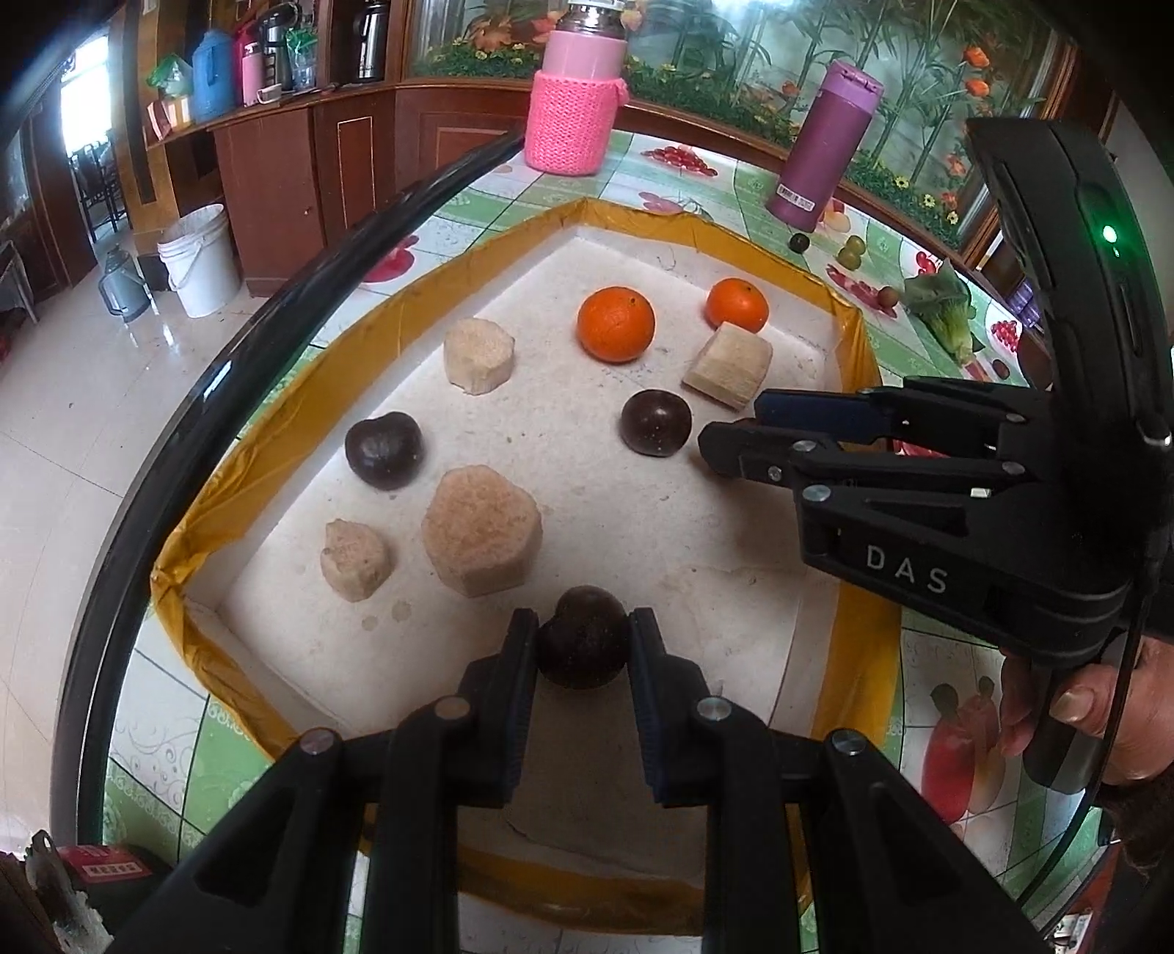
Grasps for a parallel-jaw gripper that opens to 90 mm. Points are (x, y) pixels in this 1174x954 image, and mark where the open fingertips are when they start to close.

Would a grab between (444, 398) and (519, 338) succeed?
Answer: Yes

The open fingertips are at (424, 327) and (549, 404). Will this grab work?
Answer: No

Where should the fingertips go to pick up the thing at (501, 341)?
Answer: [[432, 404], [519, 331]]

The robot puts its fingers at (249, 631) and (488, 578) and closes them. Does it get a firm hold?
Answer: No

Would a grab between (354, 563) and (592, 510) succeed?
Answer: Yes

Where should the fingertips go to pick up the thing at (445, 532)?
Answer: [[394, 558], [569, 553]]

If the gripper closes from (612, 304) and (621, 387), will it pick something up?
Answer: Yes

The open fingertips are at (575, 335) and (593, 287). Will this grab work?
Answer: No

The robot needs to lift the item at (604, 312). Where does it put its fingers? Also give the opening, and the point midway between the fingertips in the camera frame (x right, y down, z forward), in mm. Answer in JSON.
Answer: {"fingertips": [[548, 317], [666, 379]], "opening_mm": 61, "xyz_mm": [11, -71, 193]}

